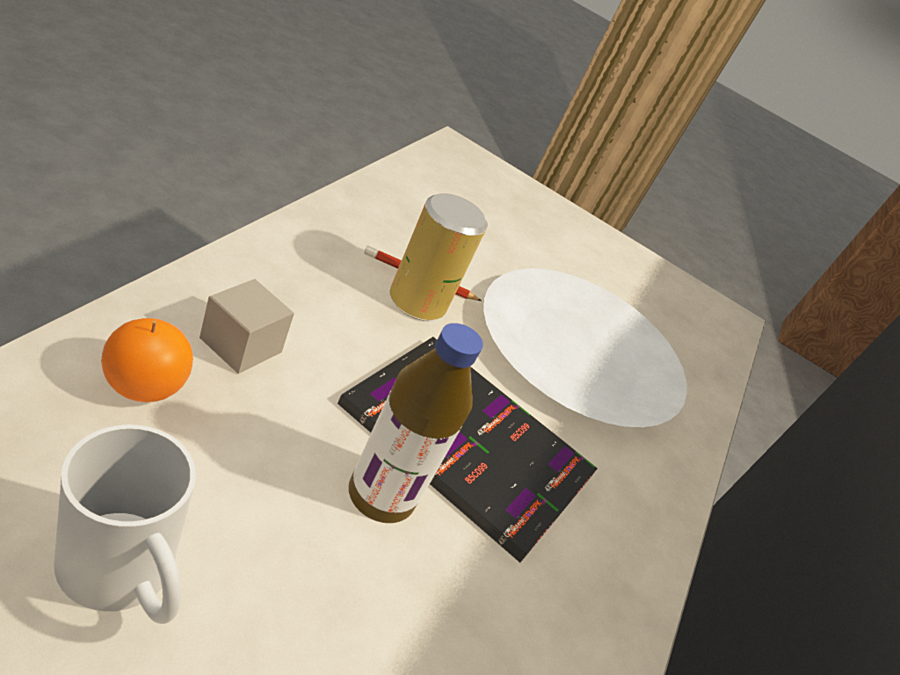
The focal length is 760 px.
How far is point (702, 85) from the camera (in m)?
2.129
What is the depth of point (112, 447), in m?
0.469
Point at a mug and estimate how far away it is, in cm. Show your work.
Position in the image: (123, 491)
Opposite edges: (111, 610), (134, 425)
Size in the image = √((134 - 111)² + (610 - 425)²) = 186 px
True size ≈ 11.5 cm
Distance from the camera = focal length · true size / size in the image = 760 · 11.5 / 186 = 47.0 cm
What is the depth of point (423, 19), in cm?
345.7
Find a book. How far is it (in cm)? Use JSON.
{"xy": [491, 460], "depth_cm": 67.3}
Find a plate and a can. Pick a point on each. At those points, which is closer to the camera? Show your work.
Plate: at (585, 347), depth ≈ 87.2 cm
Can: at (438, 256), depth ≈ 74.7 cm
Comparison: 74.7 < 87.2
Closer to the camera: can
